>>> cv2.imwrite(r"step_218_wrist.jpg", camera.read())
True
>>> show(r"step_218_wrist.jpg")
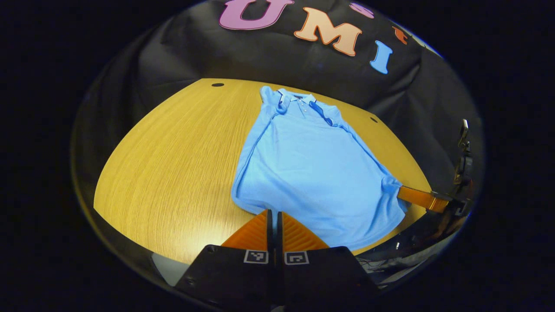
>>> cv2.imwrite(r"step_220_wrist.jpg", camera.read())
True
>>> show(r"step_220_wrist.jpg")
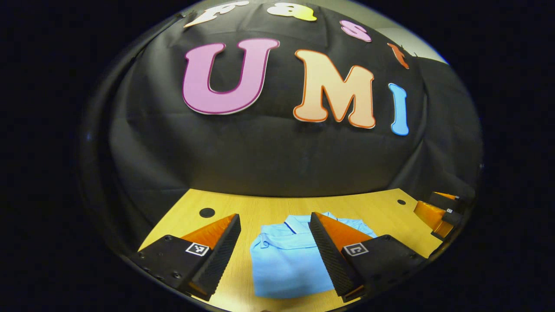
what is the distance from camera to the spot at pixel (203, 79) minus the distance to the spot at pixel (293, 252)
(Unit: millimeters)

64 millimeters.

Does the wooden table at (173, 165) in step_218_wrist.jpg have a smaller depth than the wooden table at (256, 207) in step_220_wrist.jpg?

Yes.

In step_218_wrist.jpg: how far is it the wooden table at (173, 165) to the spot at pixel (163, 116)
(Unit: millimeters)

206 millimeters.

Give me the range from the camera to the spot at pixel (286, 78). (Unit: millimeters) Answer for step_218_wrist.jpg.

556 millimeters.

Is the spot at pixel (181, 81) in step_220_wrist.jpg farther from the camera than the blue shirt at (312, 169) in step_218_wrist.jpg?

Yes.

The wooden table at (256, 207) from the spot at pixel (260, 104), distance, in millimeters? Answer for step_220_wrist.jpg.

357 millimeters.

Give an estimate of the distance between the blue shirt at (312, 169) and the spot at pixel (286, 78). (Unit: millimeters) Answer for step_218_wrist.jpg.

549 millimeters.

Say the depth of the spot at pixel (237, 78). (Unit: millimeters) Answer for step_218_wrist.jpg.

531 millimeters.

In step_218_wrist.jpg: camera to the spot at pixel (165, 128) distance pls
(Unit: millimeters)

231 millimeters.

